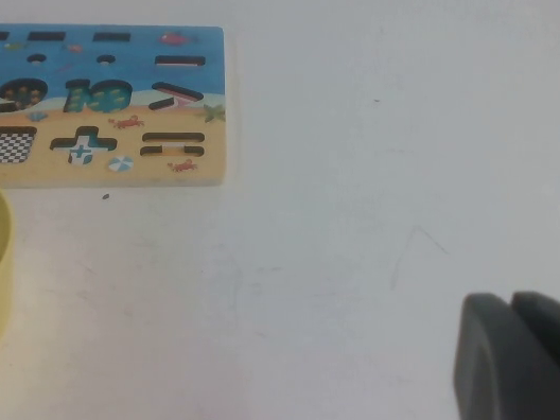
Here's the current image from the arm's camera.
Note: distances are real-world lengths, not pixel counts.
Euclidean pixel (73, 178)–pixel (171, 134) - 6.7 centimetres
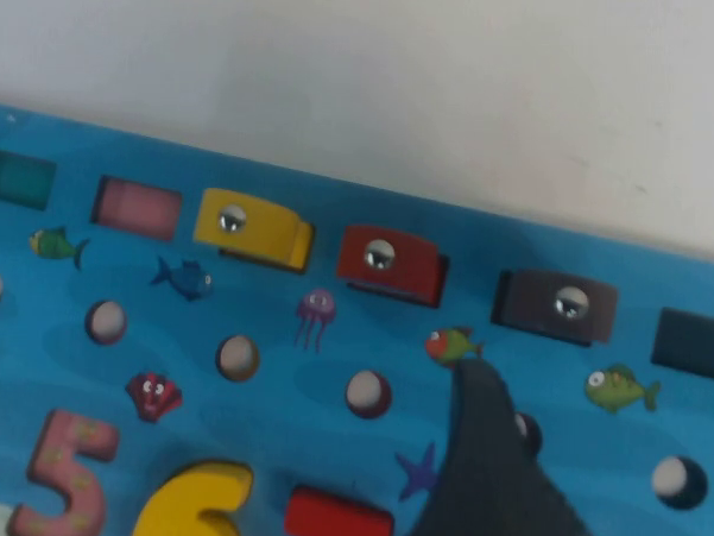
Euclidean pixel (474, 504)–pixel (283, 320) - 12.8 centimetres
